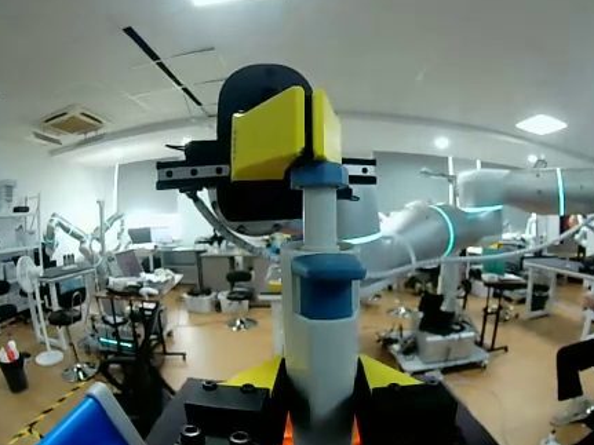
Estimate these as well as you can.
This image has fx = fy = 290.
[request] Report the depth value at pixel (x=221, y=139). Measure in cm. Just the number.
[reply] 17.4
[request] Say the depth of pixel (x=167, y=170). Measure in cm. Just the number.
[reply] 16.0
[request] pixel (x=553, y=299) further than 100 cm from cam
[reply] yes
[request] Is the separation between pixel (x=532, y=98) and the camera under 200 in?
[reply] yes
